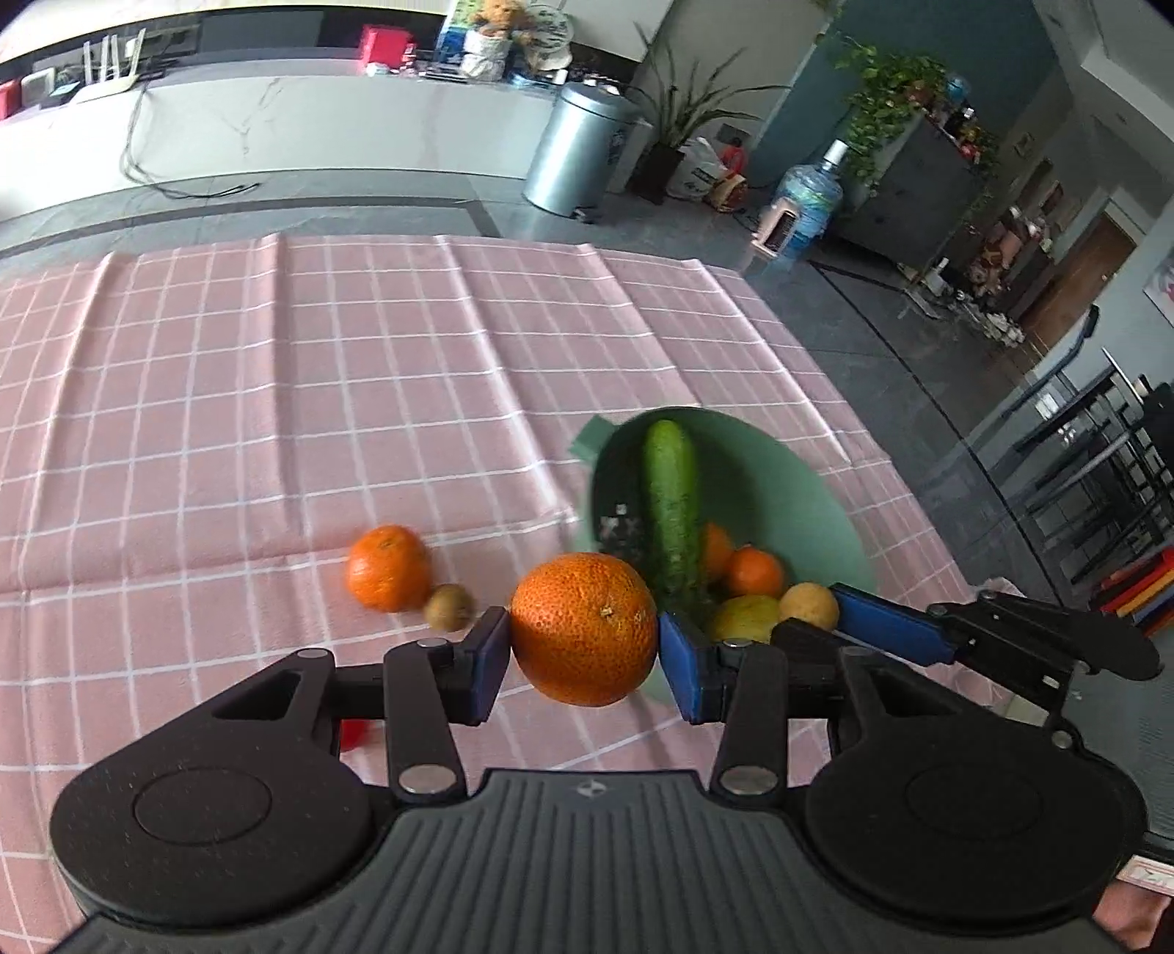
Any idea how wide the cucumber at <672, 505> is, in cm? No need to be exact. Answer: 3 centimeters
Okay, and how long is the cucumber at <672, 505>, in cm? No need to be exact. Answer: 10 centimeters
Who is nearer to the camera, the yellow-green citrus at <745, 618> or the green colander at <821, 505>? Answer: the yellow-green citrus
In terms of distance to the camera, which is greater: the cucumber at <672, 505> or the large orange at <582, 629>? Answer: the cucumber
The pink checked tablecloth at <293, 410> and the brown kiwi-like fruit at <450, 607>: which one is nearer to the camera? Answer: the brown kiwi-like fruit
